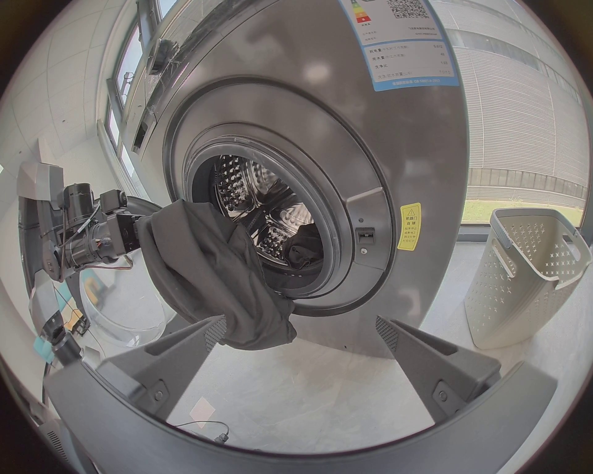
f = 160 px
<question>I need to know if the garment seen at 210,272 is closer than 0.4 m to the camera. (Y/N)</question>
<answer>Y.</answer>
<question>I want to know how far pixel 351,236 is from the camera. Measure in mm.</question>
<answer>184 mm.</answer>
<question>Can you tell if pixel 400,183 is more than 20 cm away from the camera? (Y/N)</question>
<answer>N.</answer>
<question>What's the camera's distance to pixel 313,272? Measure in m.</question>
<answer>0.348 m.</answer>
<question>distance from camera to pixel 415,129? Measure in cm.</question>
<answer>8.9 cm.</answer>
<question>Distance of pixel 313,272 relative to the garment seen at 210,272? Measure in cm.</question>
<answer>21.9 cm.</answer>
